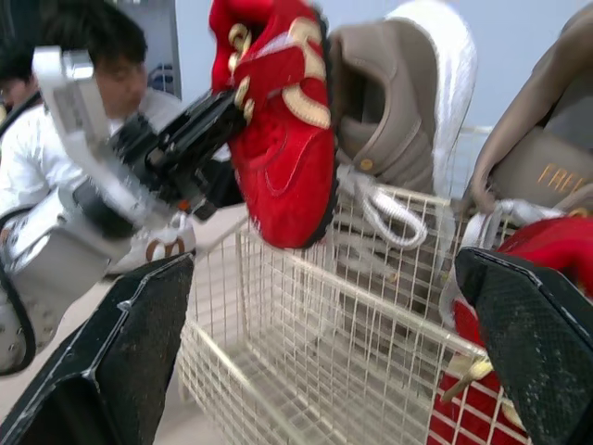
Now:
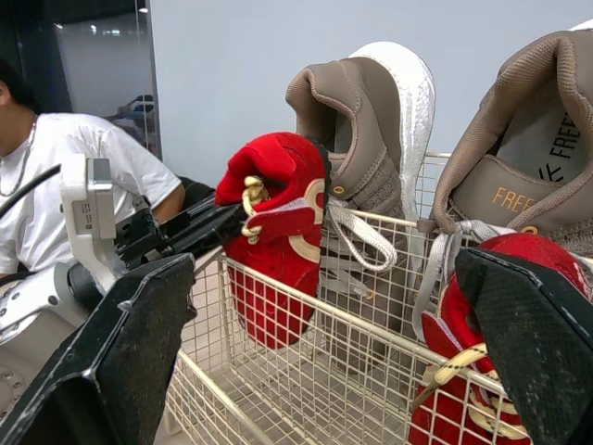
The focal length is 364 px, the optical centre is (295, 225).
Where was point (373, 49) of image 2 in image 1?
[412, 11]
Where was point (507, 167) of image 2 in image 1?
[558, 141]
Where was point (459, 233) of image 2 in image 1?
[498, 213]
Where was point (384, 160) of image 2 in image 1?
[418, 134]
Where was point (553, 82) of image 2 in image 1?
out of view
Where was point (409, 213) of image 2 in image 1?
[440, 192]
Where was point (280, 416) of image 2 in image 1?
[295, 394]
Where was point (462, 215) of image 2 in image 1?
[503, 194]
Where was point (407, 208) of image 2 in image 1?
[439, 186]
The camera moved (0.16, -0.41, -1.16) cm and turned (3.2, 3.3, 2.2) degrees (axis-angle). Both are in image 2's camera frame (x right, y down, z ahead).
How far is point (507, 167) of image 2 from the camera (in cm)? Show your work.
In image 1: (558, 141)
Lens distortion: too large to triangulate
Estimated depth ≈ 19.7 cm
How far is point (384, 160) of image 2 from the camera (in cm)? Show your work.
In image 1: (418, 134)
Lens distortion: small
Without the rotation = (418, 134) rotated by (-3.2, -3.3, -2.2) degrees = (391, 153)
Disparity in x = 391 − 384 = 7 px, too small to triangulate
Estimated depth ≈ 25.5 cm
